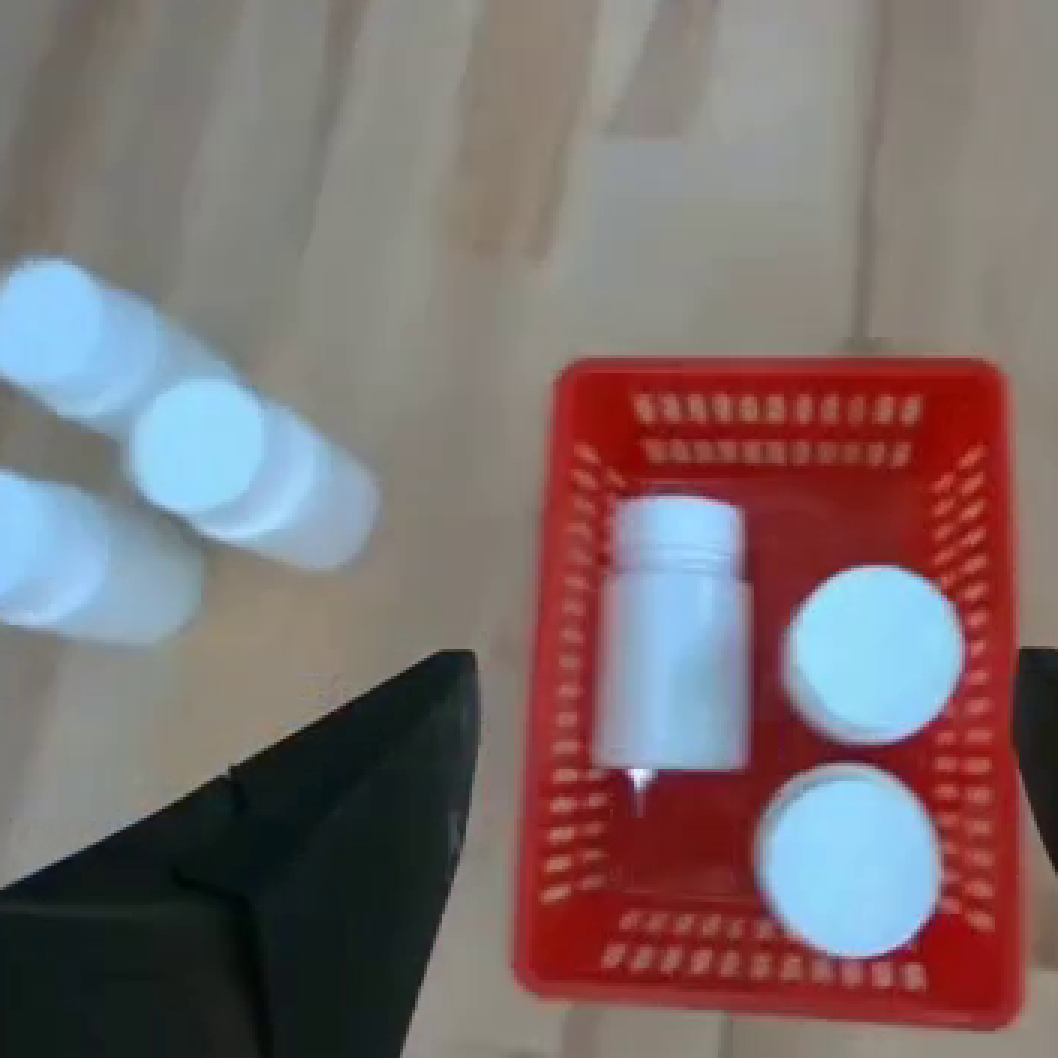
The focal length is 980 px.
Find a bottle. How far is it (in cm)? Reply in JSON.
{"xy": [232, 464], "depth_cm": 24.2}
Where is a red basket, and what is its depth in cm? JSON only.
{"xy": [852, 449], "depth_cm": 28.1}
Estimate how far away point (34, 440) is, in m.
0.33
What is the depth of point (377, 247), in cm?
33.1
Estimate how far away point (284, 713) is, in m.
0.30
